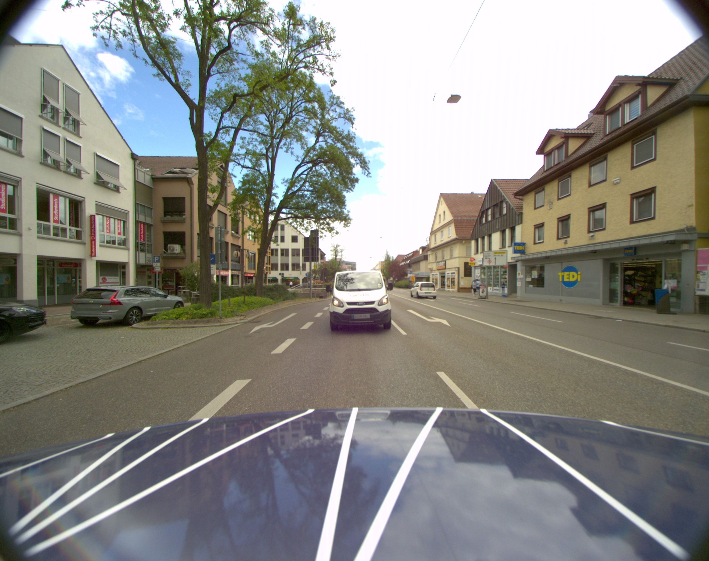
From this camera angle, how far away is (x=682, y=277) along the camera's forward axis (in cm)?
1045

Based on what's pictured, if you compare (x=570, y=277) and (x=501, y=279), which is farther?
(x=501, y=279)

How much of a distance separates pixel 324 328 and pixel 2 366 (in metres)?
7.79

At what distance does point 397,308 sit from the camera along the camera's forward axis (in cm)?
1452

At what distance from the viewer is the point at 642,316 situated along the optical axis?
1053cm

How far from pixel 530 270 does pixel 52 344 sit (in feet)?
87.9

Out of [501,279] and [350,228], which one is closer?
[350,228]

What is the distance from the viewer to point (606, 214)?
13.8 m

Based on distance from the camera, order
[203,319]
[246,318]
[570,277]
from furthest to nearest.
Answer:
[570,277] → [246,318] → [203,319]

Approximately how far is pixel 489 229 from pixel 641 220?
1368 cm

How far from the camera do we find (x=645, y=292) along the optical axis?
13769 mm

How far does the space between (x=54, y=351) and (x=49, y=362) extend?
4.96 feet

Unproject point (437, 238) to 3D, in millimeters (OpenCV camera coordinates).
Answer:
(13720, -7564, 41968)

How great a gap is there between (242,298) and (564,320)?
55.9 feet

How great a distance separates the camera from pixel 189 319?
32.8ft

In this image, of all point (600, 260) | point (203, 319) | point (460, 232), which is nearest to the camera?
point (203, 319)

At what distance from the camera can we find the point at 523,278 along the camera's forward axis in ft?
66.9

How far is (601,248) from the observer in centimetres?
1304

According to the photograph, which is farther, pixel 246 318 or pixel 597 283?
pixel 597 283

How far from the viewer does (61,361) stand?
5942mm

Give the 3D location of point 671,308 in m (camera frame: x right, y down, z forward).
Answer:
(13.22, 1.07, 10.43)

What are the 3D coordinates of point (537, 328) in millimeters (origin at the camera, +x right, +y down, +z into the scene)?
(6002, 1503, 8212)

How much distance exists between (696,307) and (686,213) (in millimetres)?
3893
